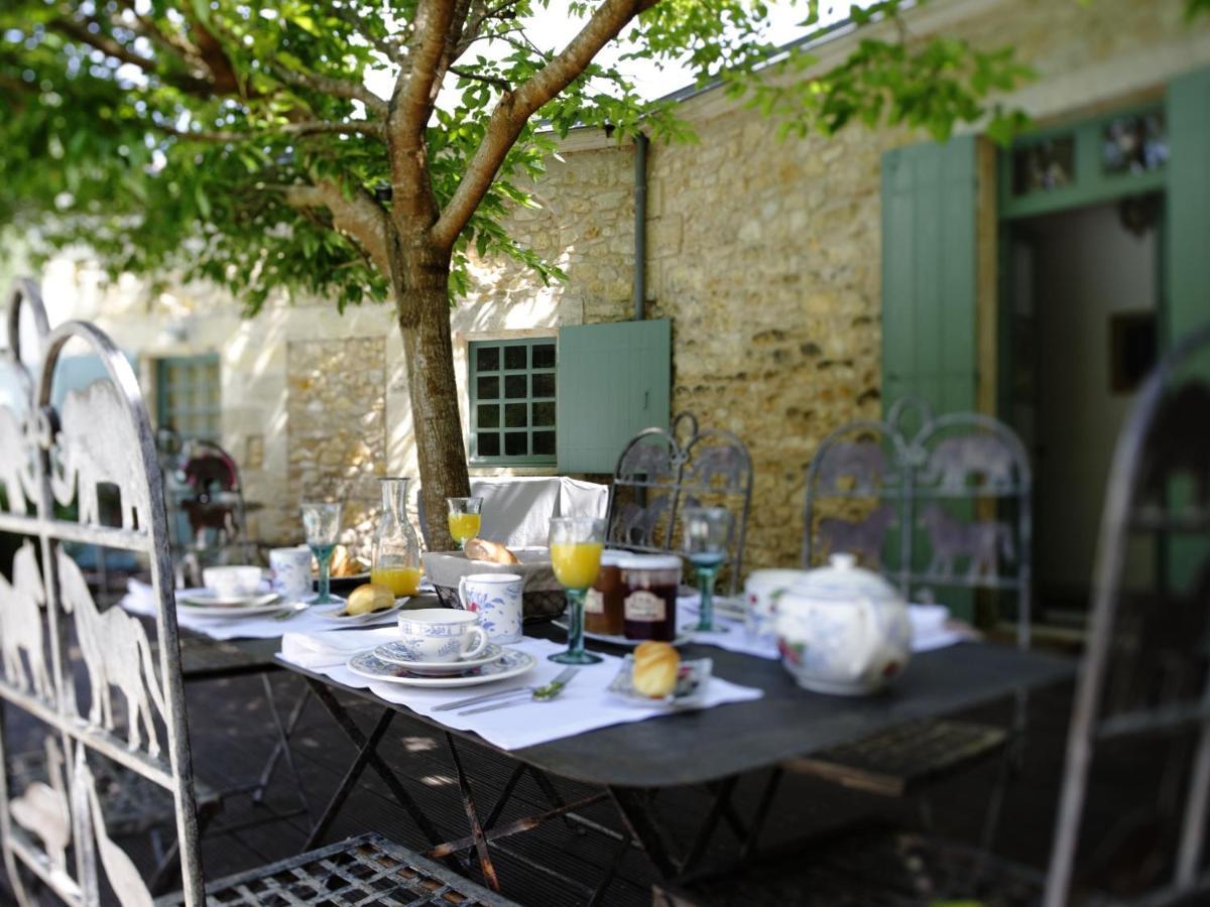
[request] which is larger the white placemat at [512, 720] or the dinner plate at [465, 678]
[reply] The white placemat is bigger.
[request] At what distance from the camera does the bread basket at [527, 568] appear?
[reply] The camera is 1.66m from the bread basket at [527, 568].
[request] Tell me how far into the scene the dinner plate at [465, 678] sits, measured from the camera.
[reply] 1.43m, roughly.
